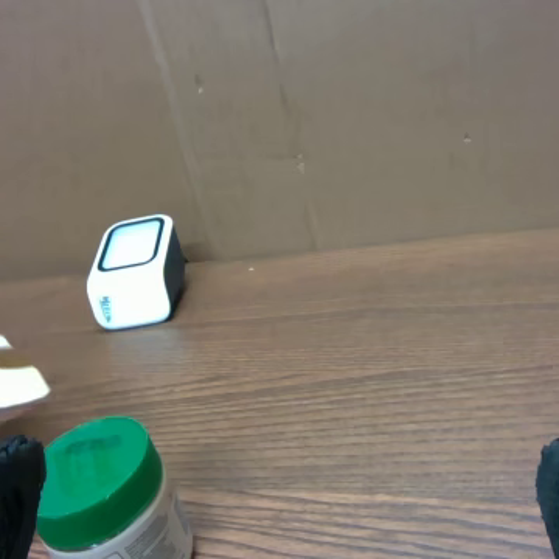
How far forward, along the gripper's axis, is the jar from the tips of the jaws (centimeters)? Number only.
9.5
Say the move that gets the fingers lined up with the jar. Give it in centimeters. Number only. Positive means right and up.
(-8.9, -12.9)
